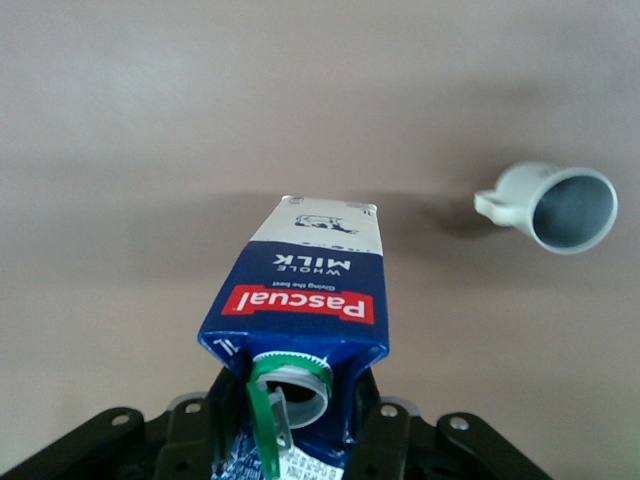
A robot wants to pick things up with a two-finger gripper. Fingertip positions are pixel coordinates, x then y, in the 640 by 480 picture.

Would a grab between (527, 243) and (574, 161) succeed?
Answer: Yes

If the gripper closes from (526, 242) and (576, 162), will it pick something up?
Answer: Yes

